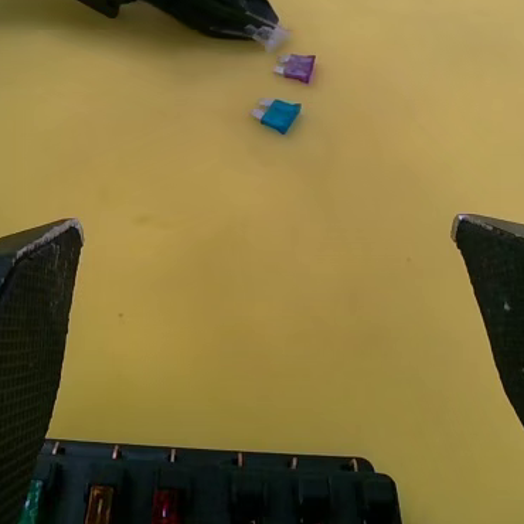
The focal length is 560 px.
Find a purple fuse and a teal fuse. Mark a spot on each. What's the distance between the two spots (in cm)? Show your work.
Purple fuse: pixel (298, 67), depth ≈ 26.5 cm
Teal fuse: pixel (276, 112), depth ≈ 24.1 cm
Offset across the image ≈ 2.8 cm
Depth offset = 26.5 - 24.1 = 2.4 cm
Total distance = sqrt(offset across the image^2 + depth offset^2) = sqrt(2.8^2 + 2.4^2) = 3.7 cm
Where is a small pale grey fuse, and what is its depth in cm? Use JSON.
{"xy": [272, 34], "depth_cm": 27.6}
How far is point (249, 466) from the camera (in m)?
0.14
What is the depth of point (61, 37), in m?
0.27
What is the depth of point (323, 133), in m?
0.24
